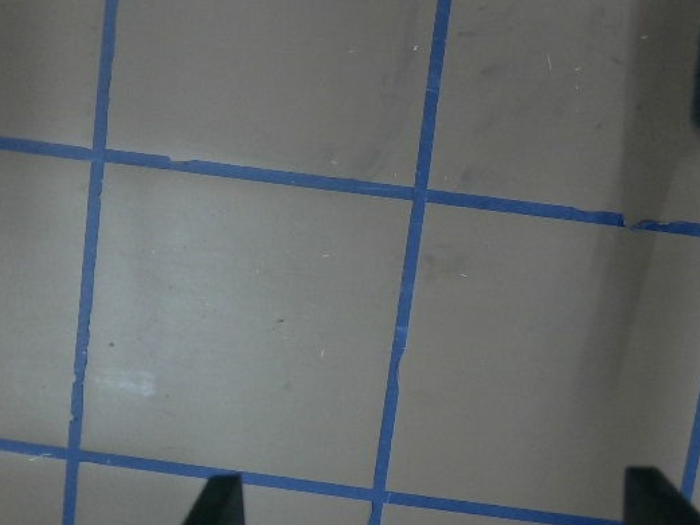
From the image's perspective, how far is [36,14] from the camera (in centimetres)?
47.1

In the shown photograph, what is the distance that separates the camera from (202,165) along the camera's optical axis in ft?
1.556

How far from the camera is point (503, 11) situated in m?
0.445

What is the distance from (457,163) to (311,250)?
0.419 ft

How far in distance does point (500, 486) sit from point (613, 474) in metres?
0.088

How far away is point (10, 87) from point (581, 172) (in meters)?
0.431

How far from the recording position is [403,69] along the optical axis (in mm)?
455

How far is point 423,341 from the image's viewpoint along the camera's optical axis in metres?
0.476

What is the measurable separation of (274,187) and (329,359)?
0.138 meters

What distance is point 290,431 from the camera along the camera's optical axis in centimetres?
49.2

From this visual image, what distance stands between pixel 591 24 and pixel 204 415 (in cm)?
41.4

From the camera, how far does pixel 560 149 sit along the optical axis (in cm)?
45.3

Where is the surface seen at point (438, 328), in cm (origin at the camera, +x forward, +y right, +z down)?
(47.4, 6.8, 5.0)

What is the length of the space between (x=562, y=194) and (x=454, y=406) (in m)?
0.181

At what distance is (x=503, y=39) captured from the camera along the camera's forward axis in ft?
1.468

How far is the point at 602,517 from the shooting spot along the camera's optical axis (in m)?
0.480

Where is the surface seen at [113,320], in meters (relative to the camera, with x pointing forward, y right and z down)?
(0.493, -0.183, 0.045)

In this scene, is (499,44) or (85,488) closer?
(499,44)

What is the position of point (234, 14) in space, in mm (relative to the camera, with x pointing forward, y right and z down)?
(460, -84, -182)

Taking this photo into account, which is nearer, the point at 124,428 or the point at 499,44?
the point at 499,44
